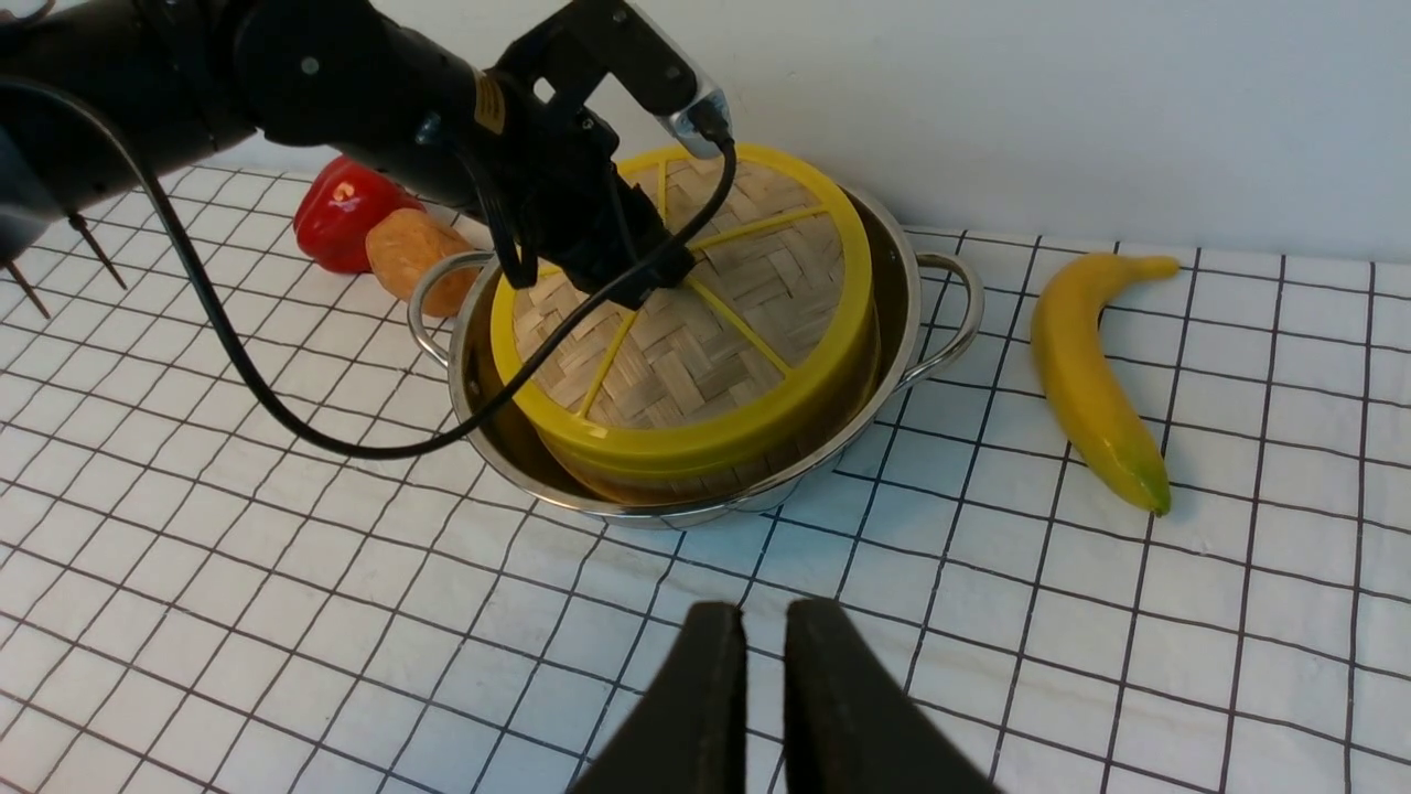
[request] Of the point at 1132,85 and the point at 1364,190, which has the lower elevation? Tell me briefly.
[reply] It's the point at 1364,190.
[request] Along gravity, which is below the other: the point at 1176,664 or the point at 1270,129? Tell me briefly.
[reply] The point at 1176,664 is lower.
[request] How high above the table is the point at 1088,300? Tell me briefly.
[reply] Its height is 2.6 cm.
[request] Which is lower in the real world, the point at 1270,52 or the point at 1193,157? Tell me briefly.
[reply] It's the point at 1193,157.
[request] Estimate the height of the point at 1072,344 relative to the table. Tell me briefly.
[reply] Its height is 3.1 cm.
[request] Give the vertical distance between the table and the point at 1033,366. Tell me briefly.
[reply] It's 0.0 cm up.
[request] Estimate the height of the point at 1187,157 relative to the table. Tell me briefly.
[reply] It's 6.8 cm up.
